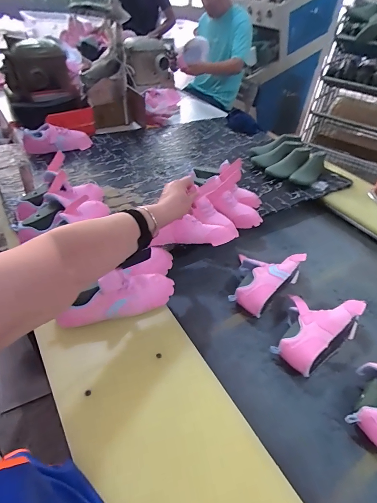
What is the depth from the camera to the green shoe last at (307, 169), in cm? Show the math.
Edges: (324, 152), (295, 184)
True span parallel to the image plane: about 16.7 cm
Span in pixels = sqrt((324 - 295)^2 + (184 - 152)^2) = 43 px
Focal length: about 300 px
Depth = focal length * true span / span in pixels = 300 * 16.7 / 43 = 116.5 cm
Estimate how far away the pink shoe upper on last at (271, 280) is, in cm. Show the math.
Edges: (238, 256), (306, 256)
True span parallel to the image plane: about 18.1 cm
Span in pixels = 306 - 238 = 68 px
Depth = focal length * true span / span in pixels = 300 * 18.1 / 68 = 79.9 cm
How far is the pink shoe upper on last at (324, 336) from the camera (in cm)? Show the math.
Edges: (270, 350), (366, 303)
True span parallel to the image plane: about 24.7 cm
Span in pixels = sqrt((366 - 270)^2 + (350 - 303)^2) = 107 px
Depth = focal length * true span / span in pixels = 300 * 24.7 / 107 = 69.3 cm
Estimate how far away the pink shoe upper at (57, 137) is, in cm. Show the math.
Edges: (23, 145), (91, 139)
True span parallel to the image plane: about 26.2 cm
Span in pixels = sqrt((91 - 23)^2 + (145 - 139)^2) = 68 px
Depth = focal length * true span / span in pixels = 300 * 26.2 / 68 = 115.6 cm
